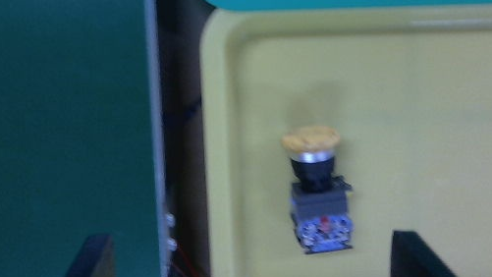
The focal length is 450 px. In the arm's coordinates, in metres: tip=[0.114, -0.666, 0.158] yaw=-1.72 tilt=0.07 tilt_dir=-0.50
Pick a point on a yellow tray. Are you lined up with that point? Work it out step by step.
Yellow tray: pixel (422, 88)
Where the gripper would land: (231, 163)
Gap right in the picture ≈ 0.133 m
Gap up in the picture ≈ 0.046 m
Picture right, in the arm's axes = (cos(yaw), sin(yaw)) = (cos(-1.72), sin(-1.72)) = (-0.149, -0.989)
Picture up, in the arm's axes = (-sin(yaw), cos(yaw)) = (0.989, -0.149)
Move = gap right × picture right + gap up × picture up = 0.133 × (-0.149, -0.989) + 0.046 × (0.989, -0.149) = (0.026, -0.138) m
New position = tip + move = (0.114, -0.666) + (0.026, -0.138) = (0.140, -0.804) m
Distance to move = √(0.026² + (-0.138)²) = 0.140 m
Lined up (within 0.02 m)? 0.140 ≥ 0.02, so no
